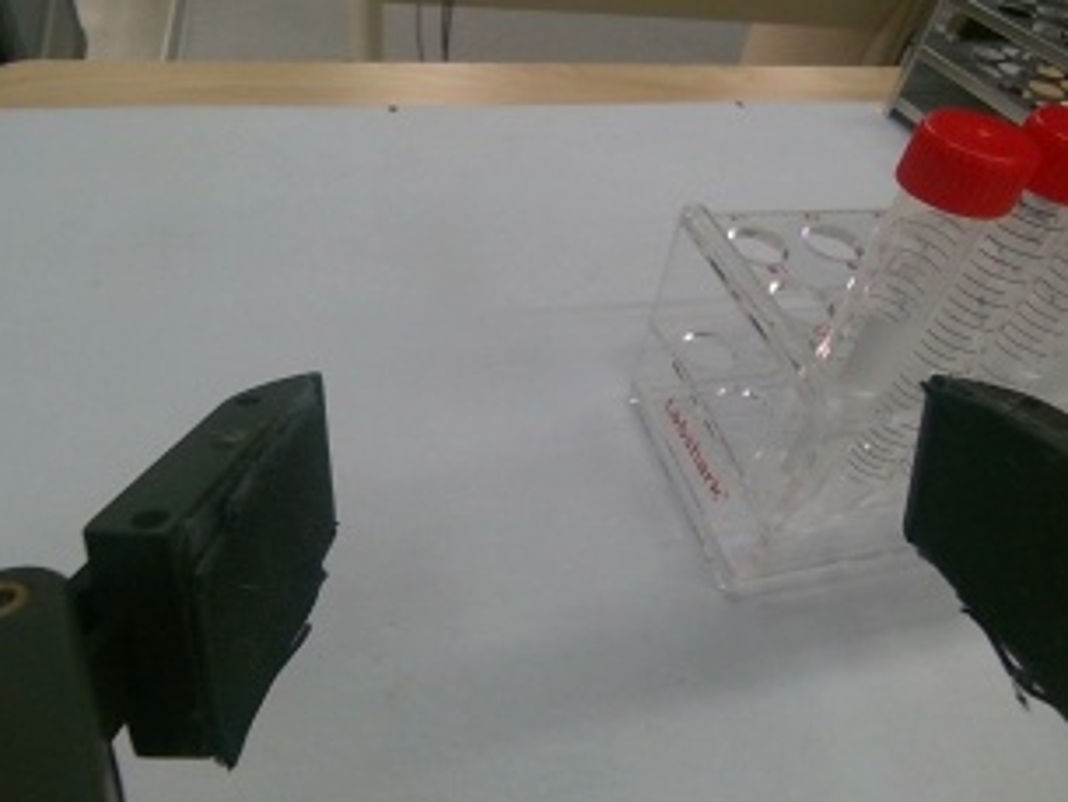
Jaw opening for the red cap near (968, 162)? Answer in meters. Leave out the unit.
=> 0.019
